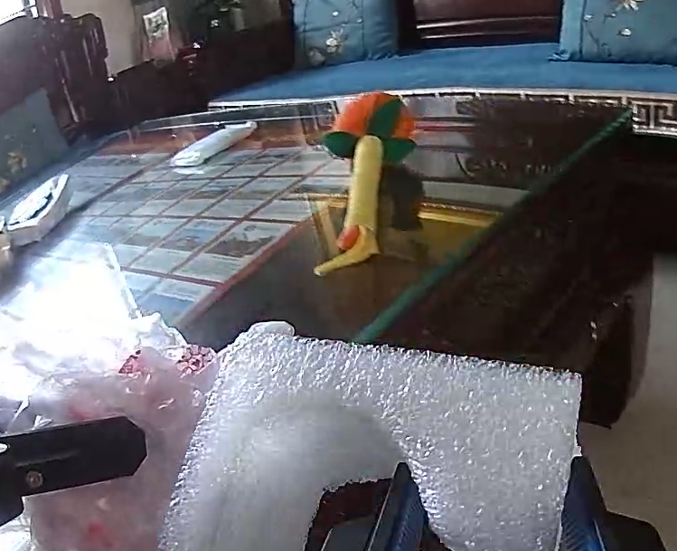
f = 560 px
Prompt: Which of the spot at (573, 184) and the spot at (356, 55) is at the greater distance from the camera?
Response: The spot at (356, 55)

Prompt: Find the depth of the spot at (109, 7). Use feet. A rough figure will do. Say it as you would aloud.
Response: Eight feet

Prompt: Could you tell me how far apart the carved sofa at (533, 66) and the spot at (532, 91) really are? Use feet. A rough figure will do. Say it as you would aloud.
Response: One foot

